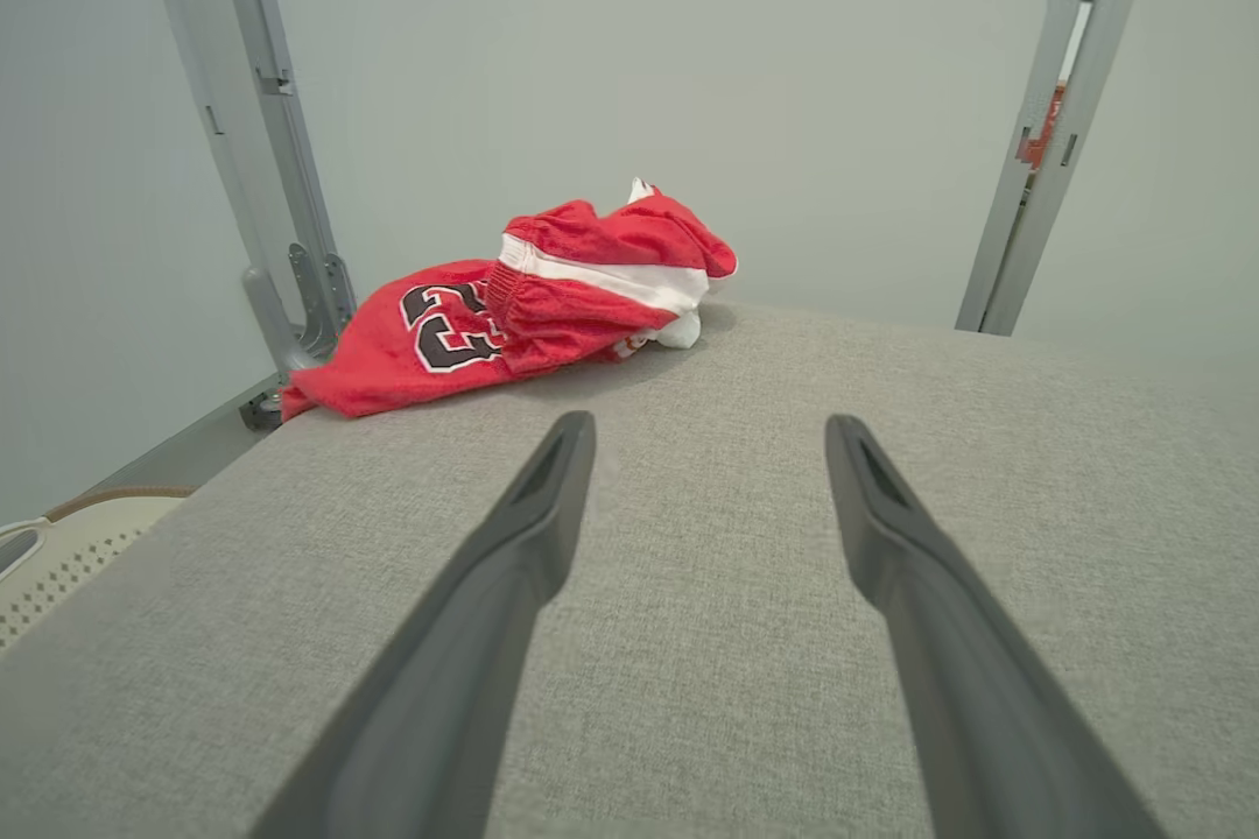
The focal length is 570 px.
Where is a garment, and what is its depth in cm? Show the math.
Position in the image: (472, 324)
Edge pixels: (342, 336), (731, 249)
Apparent span = √((731 - 342)² + (336 - 249)²) = 399 px
True span ≈ 27.9 cm
Distance from the camera = focal length × true span / apparent span = 570 × 27.9 / 399 = 39.9 cm
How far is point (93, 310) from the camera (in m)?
0.626
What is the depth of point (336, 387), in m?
0.337
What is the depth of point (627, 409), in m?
0.338
